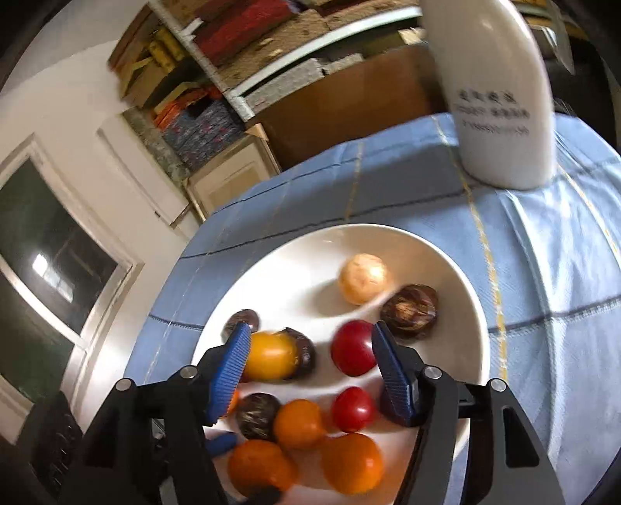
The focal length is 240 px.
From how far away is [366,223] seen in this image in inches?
11.02

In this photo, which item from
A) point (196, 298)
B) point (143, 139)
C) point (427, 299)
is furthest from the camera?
point (143, 139)

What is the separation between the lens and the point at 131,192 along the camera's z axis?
3.395ft

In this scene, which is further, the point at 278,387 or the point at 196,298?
the point at 196,298

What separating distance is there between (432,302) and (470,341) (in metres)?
0.041

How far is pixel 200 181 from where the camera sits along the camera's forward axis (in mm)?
1243

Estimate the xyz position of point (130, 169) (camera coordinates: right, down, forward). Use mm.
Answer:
(-1057, -554, 1015)

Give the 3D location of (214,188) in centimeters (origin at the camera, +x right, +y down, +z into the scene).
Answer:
(-55.8, -43.7, 124.1)

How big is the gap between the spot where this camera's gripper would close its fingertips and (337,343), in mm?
33

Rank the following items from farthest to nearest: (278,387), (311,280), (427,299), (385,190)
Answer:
(385,190), (311,280), (278,387), (427,299)

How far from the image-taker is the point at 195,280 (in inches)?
16.64

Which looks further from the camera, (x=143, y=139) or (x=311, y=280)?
(x=143, y=139)

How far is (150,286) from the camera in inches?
43.84

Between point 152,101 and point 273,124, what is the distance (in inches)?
35.65

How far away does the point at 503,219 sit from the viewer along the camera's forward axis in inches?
6.78

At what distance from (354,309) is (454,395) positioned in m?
0.141

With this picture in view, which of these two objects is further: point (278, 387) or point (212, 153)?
point (212, 153)

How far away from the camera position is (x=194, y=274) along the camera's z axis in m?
0.441

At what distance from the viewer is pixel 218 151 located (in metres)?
1.223

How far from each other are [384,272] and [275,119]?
1.051m

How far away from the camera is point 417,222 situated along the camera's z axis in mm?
237

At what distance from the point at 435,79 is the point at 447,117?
58.1cm

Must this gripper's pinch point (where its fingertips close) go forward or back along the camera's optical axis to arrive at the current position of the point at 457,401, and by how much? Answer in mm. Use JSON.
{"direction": "back", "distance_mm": 71}

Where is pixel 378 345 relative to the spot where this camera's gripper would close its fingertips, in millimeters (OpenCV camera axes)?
(31, 2, -22)

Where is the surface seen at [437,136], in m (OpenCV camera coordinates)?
(0.210, -0.215, 0.318)

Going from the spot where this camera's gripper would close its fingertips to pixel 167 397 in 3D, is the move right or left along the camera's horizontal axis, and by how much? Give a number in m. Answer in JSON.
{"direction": "left", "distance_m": 0.049}

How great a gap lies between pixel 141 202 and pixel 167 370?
1229 mm
